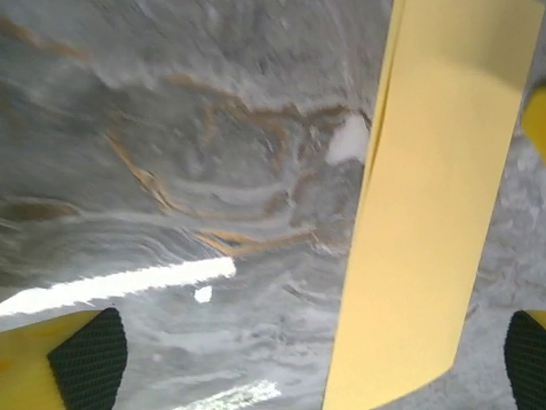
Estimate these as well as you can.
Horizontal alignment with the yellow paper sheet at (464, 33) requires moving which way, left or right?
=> right
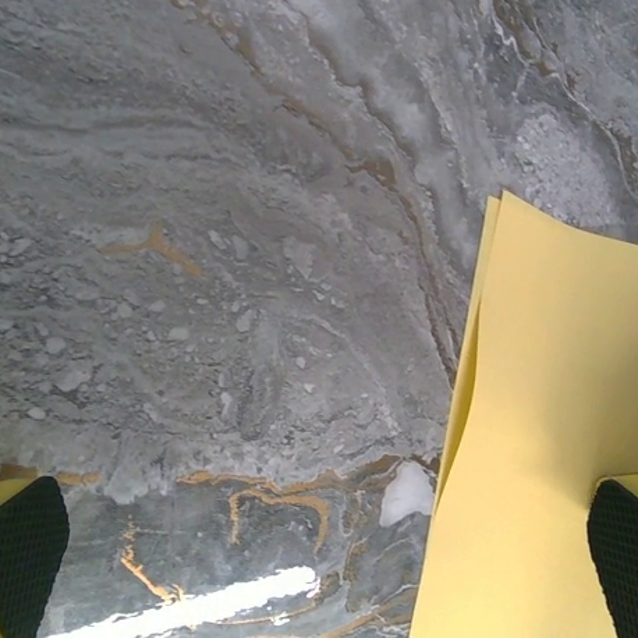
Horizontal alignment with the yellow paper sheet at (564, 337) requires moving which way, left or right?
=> right
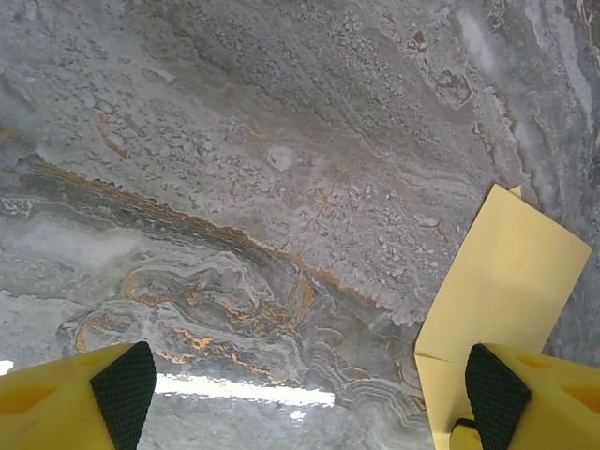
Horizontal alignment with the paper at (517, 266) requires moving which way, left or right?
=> right
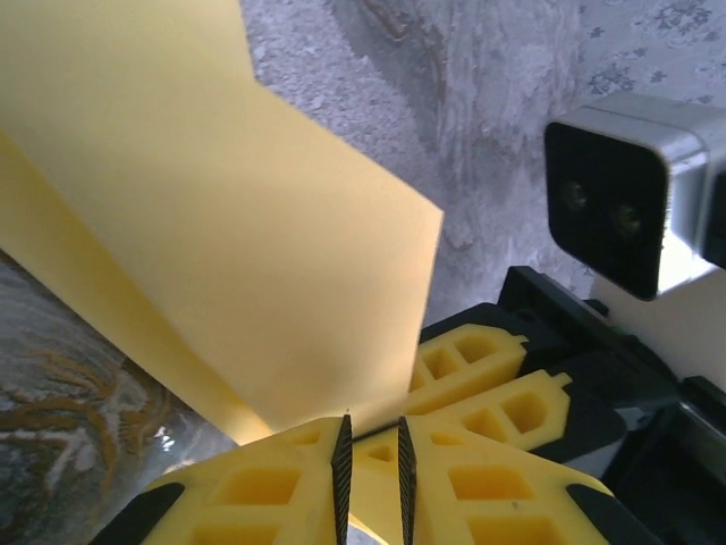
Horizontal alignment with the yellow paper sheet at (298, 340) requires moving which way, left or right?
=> left
